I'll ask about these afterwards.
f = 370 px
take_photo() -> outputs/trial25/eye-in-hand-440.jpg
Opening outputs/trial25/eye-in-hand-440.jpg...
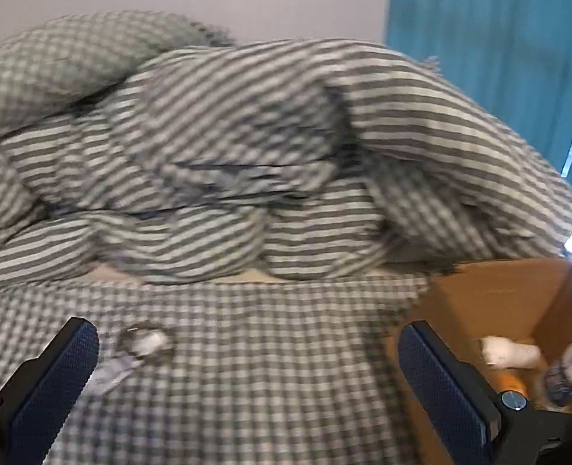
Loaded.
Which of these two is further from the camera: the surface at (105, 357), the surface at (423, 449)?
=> The surface at (105, 357) is further away.
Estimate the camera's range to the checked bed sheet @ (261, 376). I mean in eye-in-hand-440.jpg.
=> The checked bed sheet @ (261, 376) sits about 405 mm away.
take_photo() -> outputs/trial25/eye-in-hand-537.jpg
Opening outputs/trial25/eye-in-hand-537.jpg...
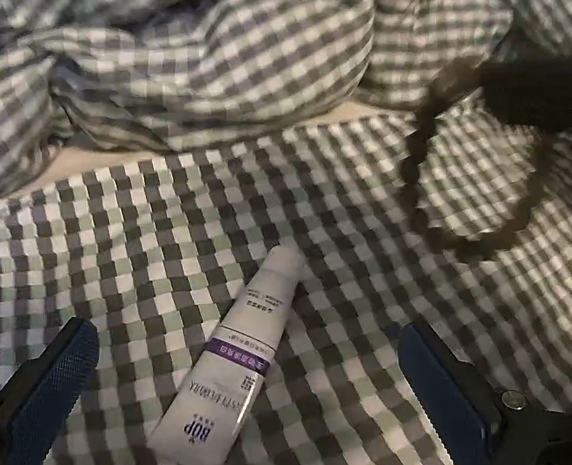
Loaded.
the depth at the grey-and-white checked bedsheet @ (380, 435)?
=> 138 mm, roughly.
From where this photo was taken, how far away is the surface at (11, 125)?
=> Somewhere near 166 mm.
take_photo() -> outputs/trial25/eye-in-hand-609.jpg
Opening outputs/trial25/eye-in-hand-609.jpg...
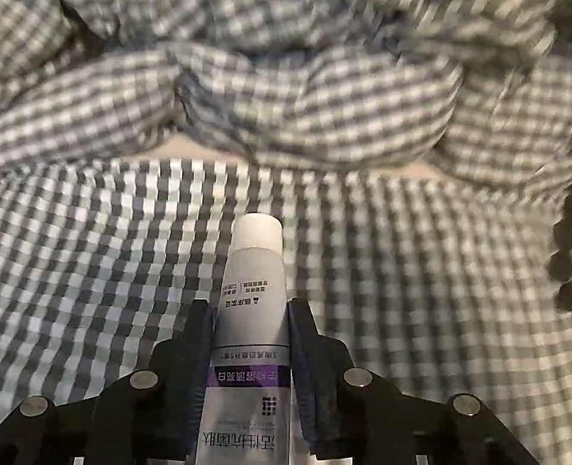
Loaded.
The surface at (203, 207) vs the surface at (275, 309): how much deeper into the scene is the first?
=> Close to 165 mm.
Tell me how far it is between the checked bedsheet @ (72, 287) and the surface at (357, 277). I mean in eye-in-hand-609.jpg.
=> Estimated: 202 mm.
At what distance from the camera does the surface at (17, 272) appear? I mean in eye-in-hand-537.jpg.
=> Somewhere near 171 mm.
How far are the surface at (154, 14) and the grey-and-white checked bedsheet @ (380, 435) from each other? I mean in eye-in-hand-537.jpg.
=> That's roughly 281 mm.
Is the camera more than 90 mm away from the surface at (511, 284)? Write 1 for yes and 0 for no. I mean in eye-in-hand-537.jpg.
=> 1
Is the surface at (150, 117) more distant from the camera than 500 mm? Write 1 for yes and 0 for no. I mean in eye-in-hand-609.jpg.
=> 0
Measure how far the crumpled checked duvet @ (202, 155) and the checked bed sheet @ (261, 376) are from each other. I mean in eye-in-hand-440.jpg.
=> Estimated: 275 mm.
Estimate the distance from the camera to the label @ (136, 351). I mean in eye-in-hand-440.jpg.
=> About 399 mm.
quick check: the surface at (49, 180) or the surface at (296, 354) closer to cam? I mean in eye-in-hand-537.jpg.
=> The surface at (296, 354) is nearer.
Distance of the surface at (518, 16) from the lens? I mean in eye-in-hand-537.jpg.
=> Roughly 270 mm.
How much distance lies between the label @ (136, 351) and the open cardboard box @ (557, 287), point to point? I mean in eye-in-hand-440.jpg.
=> My estimate is 559 mm.
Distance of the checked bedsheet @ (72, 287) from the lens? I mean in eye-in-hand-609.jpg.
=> The checked bedsheet @ (72, 287) sits about 224 mm away.
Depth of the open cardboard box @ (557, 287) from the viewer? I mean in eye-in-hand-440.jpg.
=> Approximately 401 mm.
